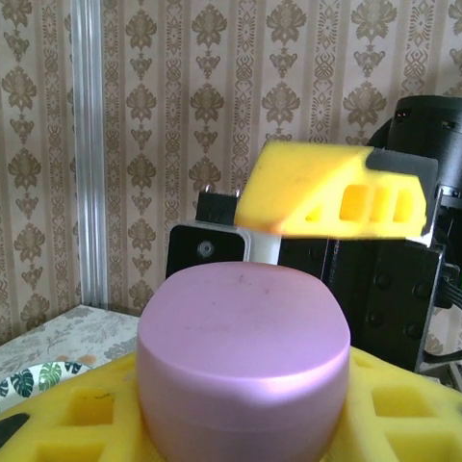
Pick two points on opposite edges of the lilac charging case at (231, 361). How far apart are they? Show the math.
Physical size ≈ 3.4 cm
Opposite edges: (137, 361), (347, 361)
Apparent size = 347 - 137 = 210 px
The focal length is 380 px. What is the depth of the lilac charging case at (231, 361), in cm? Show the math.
Depth = focal length * physical size / apparent size = 380 * 3.4 / 210 = 6.2 cm
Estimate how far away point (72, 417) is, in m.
0.065
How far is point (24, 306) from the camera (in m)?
0.693
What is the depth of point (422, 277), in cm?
14.1
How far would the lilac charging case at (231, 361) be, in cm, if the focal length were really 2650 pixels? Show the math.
Depth = focal length * physical size / apparent size = 2650 * 3.4 / 210 = 42.9 cm
